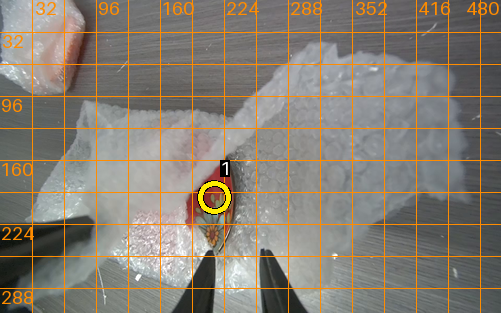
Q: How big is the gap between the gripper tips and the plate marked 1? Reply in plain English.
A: The gap is 6.5 cm.
